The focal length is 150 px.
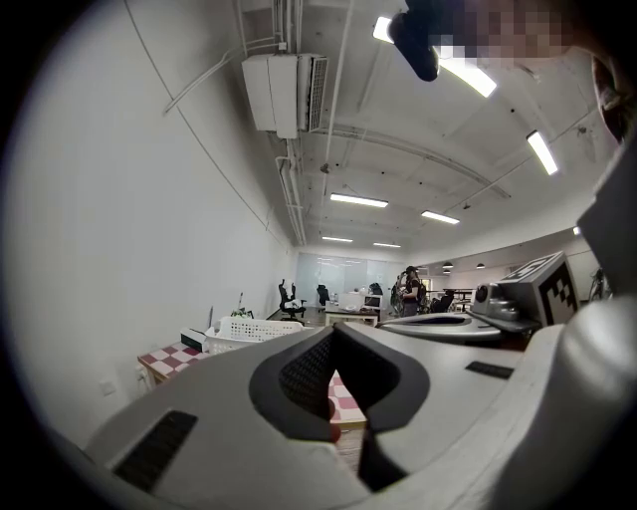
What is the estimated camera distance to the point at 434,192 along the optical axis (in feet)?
10.64

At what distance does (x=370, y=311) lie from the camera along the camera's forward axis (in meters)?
2.17

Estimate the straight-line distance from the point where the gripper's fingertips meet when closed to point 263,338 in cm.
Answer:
67.4

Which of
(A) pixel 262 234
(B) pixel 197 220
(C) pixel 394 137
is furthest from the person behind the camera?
(A) pixel 262 234

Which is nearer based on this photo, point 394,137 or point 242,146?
point 242,146

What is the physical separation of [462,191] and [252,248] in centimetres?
483.1

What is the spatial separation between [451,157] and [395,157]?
1.04m

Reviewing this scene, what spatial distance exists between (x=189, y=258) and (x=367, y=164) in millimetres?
3230

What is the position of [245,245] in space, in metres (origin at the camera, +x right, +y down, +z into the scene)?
(-1.256, -0.072, 2.066)

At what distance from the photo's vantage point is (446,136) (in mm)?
1647

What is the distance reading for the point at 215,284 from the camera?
139.0cm

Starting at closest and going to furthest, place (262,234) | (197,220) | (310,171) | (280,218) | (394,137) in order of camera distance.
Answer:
(197,220)
(394,137)
(262,234)
(310,171)
(280,218)

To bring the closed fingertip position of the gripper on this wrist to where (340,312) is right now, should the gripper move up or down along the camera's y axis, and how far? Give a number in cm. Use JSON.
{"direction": "down", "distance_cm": 83.5}

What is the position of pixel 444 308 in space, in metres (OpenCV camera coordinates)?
(2.741, 1.391, 2.948)

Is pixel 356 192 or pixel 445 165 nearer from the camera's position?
pixel 445 165

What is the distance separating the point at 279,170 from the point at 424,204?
3977 millimetres

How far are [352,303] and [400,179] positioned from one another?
9.432 feet

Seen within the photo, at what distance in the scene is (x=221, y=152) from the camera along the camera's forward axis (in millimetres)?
1155

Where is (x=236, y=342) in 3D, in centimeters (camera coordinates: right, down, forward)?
(-26.6, 26.3, 34.9)

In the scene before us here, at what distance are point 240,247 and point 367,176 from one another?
115.84 inches

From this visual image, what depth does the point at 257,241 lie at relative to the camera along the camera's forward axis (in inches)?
98.04

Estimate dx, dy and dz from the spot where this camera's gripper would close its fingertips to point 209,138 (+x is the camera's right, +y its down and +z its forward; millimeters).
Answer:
(-1073, -1043, 824)

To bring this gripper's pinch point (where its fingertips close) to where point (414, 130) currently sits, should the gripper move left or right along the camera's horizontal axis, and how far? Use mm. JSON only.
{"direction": "right", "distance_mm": 1269}

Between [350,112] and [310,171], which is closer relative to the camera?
[350,112]

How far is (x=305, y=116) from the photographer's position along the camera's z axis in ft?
4.36

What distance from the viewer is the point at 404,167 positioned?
268.0 cm

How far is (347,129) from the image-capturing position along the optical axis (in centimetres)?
180.4
